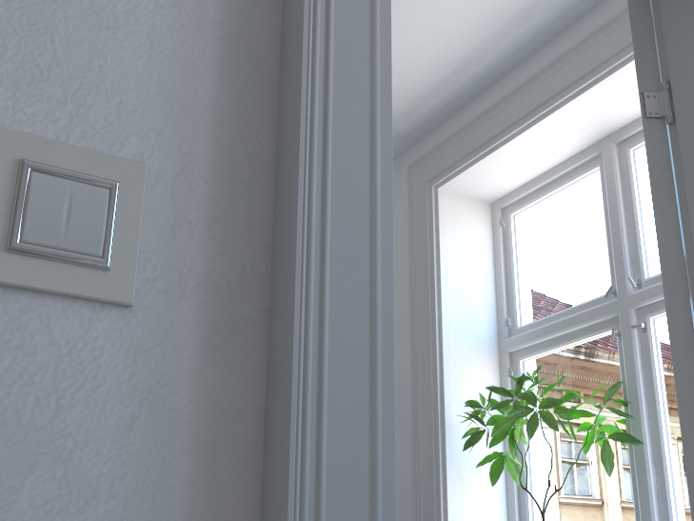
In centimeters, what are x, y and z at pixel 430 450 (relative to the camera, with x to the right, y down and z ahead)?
(33, 74, 328)

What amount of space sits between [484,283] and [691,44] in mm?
2181

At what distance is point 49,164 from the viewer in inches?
26.8

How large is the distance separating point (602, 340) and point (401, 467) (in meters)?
0.97

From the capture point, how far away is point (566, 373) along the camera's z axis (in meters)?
3.24

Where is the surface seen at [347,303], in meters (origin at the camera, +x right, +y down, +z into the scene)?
(0.00, 0.04, 0.73)

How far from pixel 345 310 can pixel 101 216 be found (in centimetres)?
22

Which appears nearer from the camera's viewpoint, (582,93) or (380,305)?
(380,305)

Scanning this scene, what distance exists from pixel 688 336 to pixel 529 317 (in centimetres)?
215

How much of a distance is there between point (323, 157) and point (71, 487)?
0.35m

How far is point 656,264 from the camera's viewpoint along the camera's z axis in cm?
297

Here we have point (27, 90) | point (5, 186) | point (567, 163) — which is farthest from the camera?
point (567, 163)

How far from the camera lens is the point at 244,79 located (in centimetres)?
81

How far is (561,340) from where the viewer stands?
129 inches

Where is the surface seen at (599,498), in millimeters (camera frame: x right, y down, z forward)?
(900, 849, 2976)

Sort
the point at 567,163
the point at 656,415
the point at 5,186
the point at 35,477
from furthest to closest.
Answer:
the point at 567,163 → the point at 656,415 → the point at 5,186 → the point at 35,477

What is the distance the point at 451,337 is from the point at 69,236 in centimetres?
286

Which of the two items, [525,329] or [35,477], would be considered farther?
[525,329]

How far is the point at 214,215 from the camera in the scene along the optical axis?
2.46ft

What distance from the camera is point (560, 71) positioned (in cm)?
306

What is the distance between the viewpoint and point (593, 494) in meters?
3.00

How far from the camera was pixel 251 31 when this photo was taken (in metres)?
0.84
